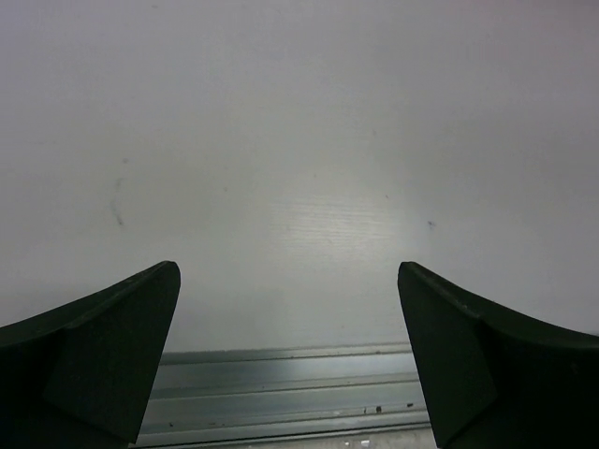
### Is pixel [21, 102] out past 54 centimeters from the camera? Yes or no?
no

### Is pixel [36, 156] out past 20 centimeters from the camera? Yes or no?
yes

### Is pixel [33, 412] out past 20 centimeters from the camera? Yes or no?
no

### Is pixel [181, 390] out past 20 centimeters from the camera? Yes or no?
yes

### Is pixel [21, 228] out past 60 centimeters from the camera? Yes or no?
no

